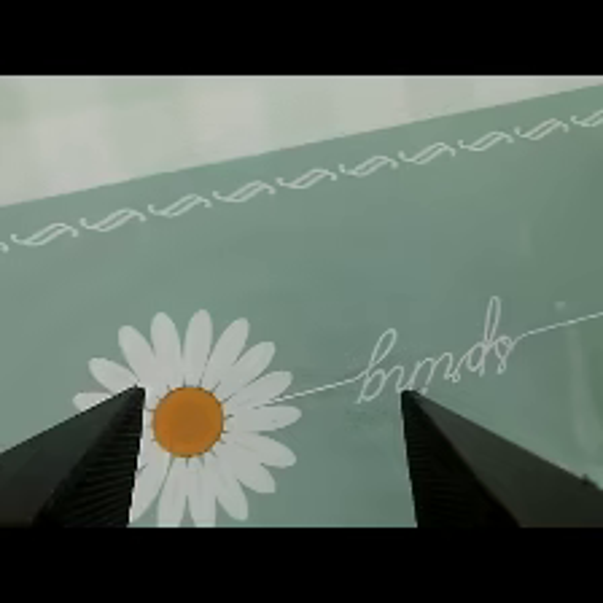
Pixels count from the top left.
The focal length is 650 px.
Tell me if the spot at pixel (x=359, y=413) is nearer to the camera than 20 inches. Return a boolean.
true

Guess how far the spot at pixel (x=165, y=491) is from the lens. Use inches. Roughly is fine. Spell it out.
thirteen inches

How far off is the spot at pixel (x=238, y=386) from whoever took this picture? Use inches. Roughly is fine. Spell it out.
fourteen inches

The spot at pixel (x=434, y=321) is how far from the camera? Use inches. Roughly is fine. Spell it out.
fourteen inches

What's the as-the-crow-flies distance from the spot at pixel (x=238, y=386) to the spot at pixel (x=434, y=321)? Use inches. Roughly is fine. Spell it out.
five inches

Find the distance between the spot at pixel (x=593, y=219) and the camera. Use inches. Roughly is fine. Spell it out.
fifteen inches

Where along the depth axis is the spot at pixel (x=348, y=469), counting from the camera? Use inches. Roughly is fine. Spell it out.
fourteen inches

